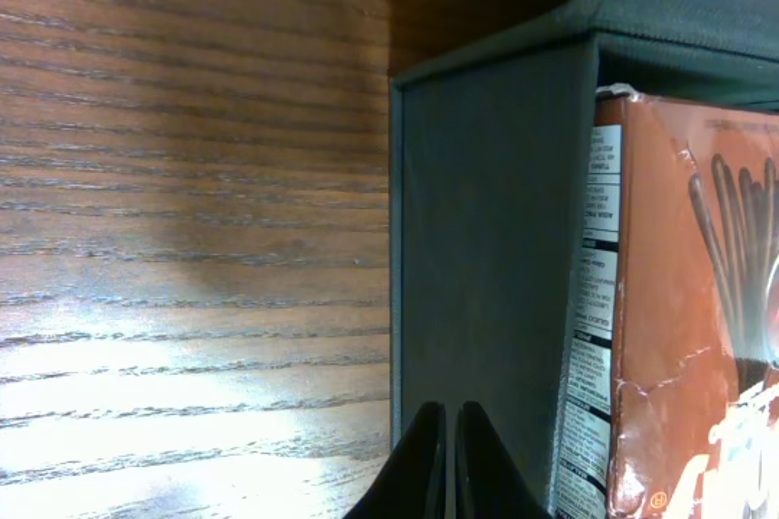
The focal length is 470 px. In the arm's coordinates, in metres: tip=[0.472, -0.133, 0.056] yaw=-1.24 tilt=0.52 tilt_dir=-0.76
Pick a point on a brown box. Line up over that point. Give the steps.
Brown box: at (683, 358)
Where the gripper would land: (352, 323)
Offset right in the picture ≈ 0.034 m
Offset up in the picture ≈ 0.020 m (measured in the arm's xy plane; from this camera angle, the point appears below the landing spot)
Picture right, in the arm's axes = (cos(yaw), sin(yaw)) = (cos(-1.24), sin(-1.24)) = (0.325, -0.946)
Picture up, in the arm's axes = (-sin(yaw), cos(yaw)) = (0.946, 0.325)
Move = offset right × picture right + offset up × picture up = 0.034 × (0.325, -0.946) + 0.020 × (0.946, 0.325) = (0.030, -0.026) m
Target = tip + move = (0.472, -0.133) + (0.030, -0.026) = (0.502, -0.159) m
Length of the move = √(0.030² + (-0.026)²) = 0.040 m
Lined up already (within 0.02 m)? 0.040 ≥ 0.02, so no
